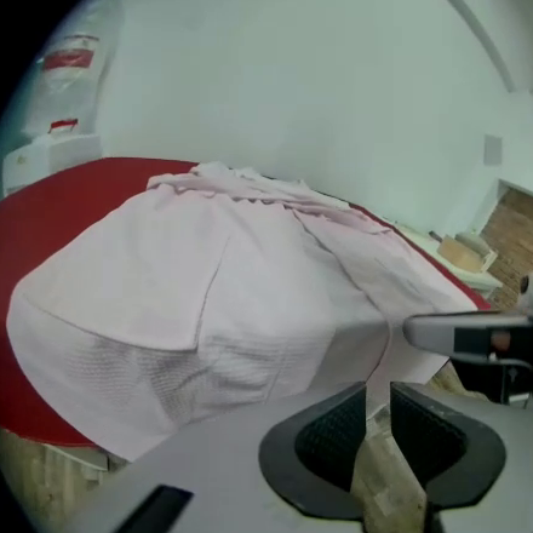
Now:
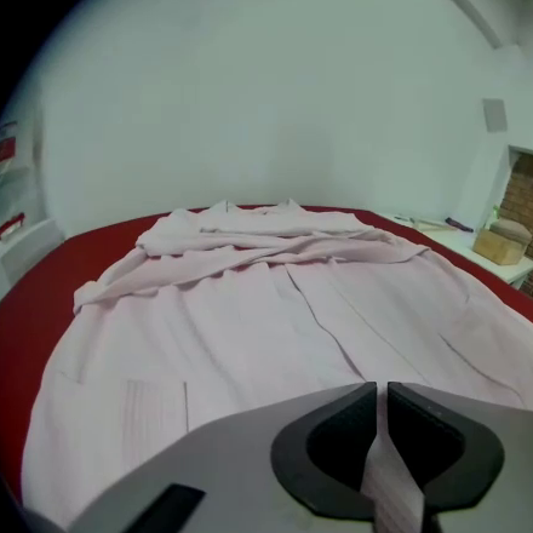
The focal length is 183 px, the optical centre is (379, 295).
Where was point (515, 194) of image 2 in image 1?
[496, 223]
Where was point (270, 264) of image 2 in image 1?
[284, 207]
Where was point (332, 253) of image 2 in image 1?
[322, 211]
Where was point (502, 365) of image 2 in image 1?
[407, 278]
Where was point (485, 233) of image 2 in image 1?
[449, 240]
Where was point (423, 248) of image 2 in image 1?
[387, 229]
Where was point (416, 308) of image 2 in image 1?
[365, 246]
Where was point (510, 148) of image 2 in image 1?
[500, 182]
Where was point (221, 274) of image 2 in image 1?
[254, 200]
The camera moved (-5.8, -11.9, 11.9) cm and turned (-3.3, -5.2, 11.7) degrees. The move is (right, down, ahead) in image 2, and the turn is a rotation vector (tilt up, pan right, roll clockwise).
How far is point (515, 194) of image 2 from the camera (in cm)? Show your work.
In image 1: (496, 223)
Lens distortion: too large to triangulate
Depth by eye ≈ 101.9 cm
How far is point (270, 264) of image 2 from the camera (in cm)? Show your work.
In image 1: (284, 207)
Lens distortion: too large to triangulate
Depth by eye ≈ 20.7 cm
